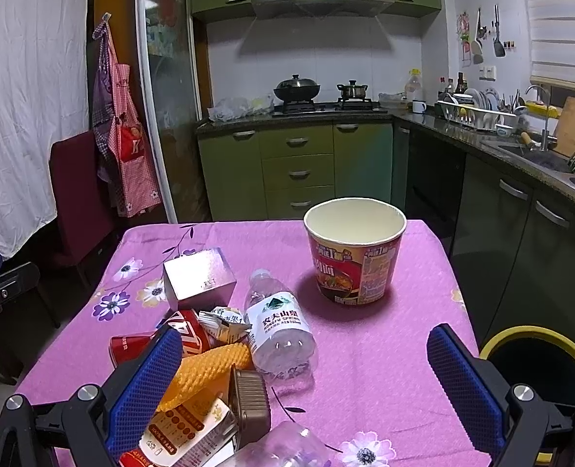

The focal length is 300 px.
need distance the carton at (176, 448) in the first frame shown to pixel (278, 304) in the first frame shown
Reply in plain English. 18.2 centimetres
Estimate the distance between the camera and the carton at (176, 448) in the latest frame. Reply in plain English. The carton at (176, 448) in the latest frame sits about 19.0 centimetres away.
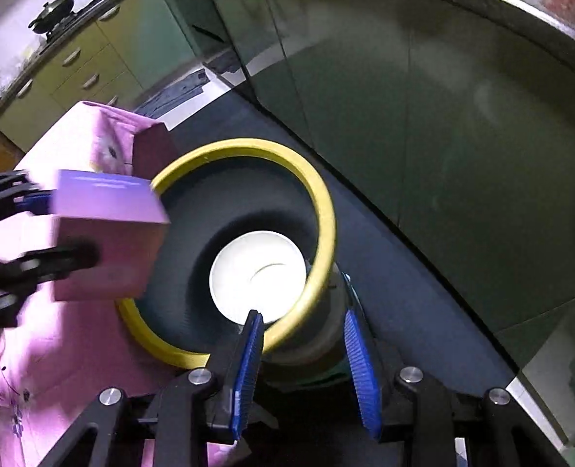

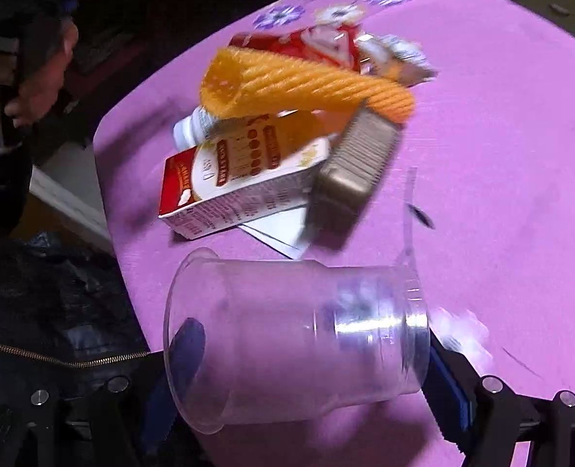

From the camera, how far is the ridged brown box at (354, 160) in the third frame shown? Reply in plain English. Approximately 13.2 centimetres.
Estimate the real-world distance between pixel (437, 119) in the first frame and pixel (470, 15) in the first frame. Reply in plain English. Looks like 85.8 centimetres.
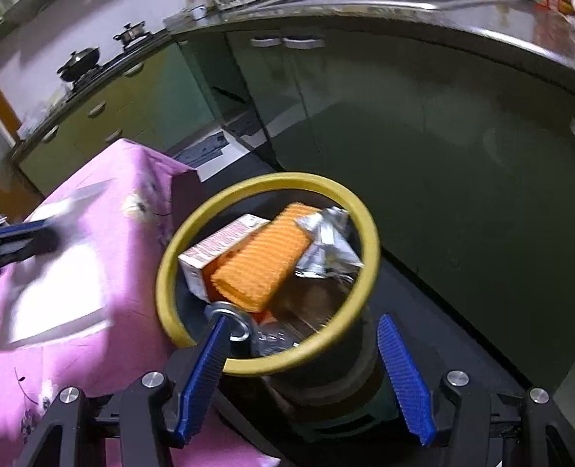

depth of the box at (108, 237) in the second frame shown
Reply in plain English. Maybe 16.4 centimetres.
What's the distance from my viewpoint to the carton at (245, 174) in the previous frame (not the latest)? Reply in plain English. That's 17.7 centimetres.
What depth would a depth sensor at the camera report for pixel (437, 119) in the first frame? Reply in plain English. It's roughly 149.9 centimetres from the lens.
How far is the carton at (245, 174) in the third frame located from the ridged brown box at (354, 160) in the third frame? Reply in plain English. Estimated: 7.1 centimetres.
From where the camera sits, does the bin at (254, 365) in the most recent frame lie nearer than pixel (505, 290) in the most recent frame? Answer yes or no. yes
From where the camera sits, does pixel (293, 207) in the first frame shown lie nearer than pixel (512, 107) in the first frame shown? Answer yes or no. no
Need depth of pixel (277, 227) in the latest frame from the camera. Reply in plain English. 33.1 centimetres or so.
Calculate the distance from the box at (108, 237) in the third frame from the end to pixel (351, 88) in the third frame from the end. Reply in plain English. It's about 53.8 centimetres.
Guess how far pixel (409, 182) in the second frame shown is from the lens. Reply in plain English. Pixel (409, 182) in the second frame shown sits about 59.8 centimetres away.
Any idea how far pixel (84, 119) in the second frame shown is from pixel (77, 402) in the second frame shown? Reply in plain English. 38.9 centimetres or so.
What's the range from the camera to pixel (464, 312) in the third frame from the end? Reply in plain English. Estimated at 74.4 centimetres.
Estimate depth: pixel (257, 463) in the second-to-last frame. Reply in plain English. Approximately 13.7 centimetres.
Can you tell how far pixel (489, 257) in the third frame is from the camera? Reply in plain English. It's 15.0 centimetres away.
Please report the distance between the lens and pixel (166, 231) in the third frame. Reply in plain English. Around 22.3 centimetres.
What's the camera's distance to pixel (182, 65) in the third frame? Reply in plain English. Pixel (182, 65) in the third frame sits about 34.0 centimetres away.
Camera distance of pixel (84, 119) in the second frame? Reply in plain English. Roughly 36.1 centimetres from the viewpoint.
